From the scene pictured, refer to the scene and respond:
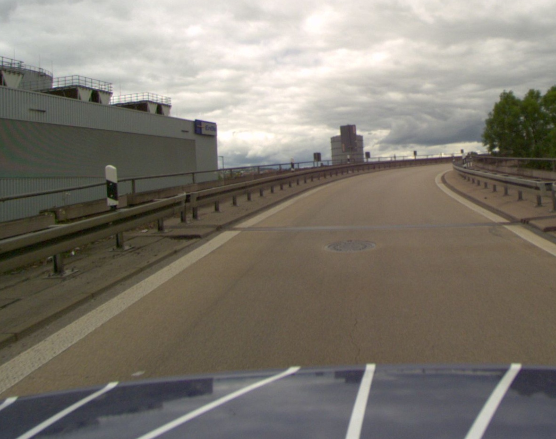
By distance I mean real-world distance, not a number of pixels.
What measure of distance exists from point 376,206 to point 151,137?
47.3m

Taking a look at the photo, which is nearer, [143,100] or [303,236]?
[303,236]

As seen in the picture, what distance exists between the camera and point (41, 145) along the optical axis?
143 feet

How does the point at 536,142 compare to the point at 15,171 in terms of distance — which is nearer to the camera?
the point at 536,142

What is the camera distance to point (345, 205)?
13.3m

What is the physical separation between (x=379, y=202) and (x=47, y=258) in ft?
33.2

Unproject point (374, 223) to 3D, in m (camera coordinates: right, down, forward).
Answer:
(2.37, 0.10, 10.16)

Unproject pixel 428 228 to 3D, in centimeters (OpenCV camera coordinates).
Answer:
(326, 23, 890)

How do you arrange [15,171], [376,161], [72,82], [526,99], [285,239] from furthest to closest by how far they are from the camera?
[72,82] → [15,171] → [376,161] → [526,99] → [285,239]

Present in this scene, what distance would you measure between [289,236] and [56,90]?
160ft

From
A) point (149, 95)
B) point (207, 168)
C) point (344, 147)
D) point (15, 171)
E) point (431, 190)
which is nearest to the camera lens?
point (431, 190)

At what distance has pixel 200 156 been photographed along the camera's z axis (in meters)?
64.6

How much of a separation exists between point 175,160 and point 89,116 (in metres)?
13.6

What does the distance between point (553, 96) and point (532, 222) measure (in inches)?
866

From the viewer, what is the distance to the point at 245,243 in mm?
8335

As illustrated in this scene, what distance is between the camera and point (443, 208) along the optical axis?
1176 cm

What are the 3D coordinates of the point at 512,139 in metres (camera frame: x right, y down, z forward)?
(15.39, -4.97, 25.26)

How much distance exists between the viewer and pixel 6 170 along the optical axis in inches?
1618

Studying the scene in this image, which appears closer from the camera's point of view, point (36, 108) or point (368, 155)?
point (368, 155)

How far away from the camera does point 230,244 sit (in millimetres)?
8398

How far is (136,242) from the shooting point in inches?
345

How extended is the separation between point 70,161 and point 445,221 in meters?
43.7

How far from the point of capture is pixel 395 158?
129 feet
